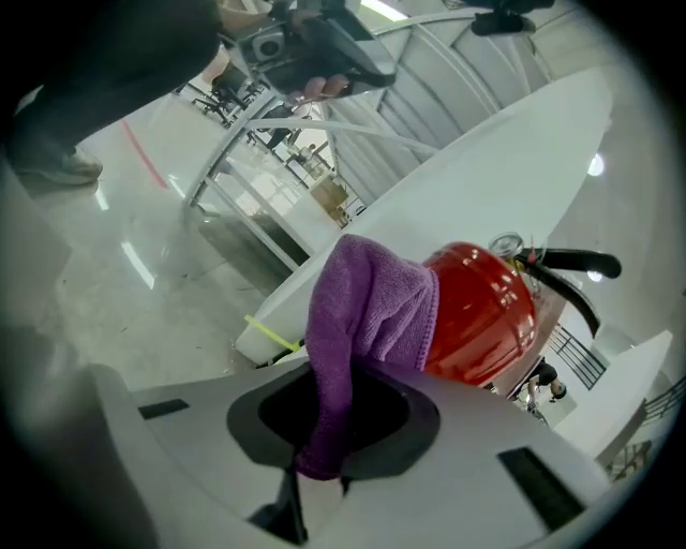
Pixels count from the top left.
farther of the surface at (387, 169) and the surface at (296, 338):
The surface at (387, 169)
direct distance the surface at (296, 338)–the surface at (200, 207):
555 mm
the surface at (377, 124) ↔ the surface at (383, 380) distance:
570 mm
the surface at (326, 198) z distance from camera:
1969 mm
farther from viewpoint the surface at (200, 207) vs the surface at (383, 380):
The surface at (200, 207)
the surface at (377, 124) depth (from camera):
364 mm
the surface at (483, 214) camera depth:
188 mm
the surface at (326, 198) distance from the surface at (483, 214):
2024 mm
